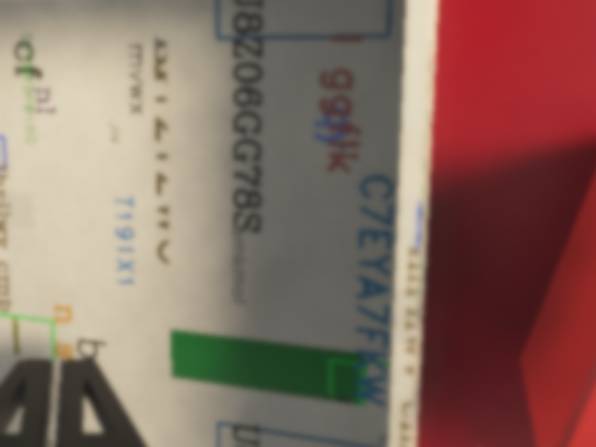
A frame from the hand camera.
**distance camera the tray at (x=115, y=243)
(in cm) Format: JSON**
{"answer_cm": 13.7}

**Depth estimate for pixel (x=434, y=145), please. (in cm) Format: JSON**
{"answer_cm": 12.8}

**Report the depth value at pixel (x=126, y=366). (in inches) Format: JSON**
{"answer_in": 5.6}

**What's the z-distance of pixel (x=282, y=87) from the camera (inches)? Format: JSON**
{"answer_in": 5.0}

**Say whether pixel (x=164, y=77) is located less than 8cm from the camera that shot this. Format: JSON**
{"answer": false}

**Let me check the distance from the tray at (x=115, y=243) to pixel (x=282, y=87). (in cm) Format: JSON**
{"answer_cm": 4.0}

